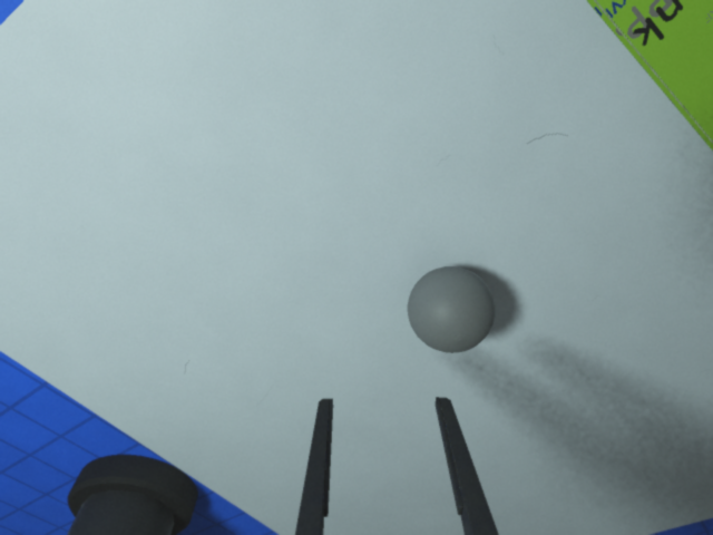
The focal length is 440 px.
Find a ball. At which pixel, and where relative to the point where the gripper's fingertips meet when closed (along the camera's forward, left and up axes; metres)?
(451, 309), offset (0.041, -0.033, 0.029)

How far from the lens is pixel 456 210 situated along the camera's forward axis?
21.3cm

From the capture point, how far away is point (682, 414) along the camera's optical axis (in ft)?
0.98

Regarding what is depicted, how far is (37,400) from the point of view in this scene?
0.29 m

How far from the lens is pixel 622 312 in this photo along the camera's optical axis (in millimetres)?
249

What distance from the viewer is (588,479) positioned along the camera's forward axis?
0.34 metres

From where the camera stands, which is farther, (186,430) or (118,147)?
(186,430)

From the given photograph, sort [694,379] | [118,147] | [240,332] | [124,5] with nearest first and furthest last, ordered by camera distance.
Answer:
[124,5], [118,147], [240,332], [694,379]

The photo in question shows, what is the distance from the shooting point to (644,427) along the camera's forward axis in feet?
1.01

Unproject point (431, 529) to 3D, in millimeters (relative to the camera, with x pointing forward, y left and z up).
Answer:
(385, -66, -230)

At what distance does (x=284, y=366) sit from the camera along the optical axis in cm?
27.1

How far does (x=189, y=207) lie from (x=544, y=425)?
26.8 centimetres

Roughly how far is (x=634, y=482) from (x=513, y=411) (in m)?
0.14

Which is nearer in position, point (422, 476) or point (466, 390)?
point (466, 390)

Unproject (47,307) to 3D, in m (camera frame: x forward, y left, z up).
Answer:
(0.244, 0.172, -0.022)

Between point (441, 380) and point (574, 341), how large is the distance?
0.08 m

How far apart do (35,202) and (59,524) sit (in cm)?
31.8

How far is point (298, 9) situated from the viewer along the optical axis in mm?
166
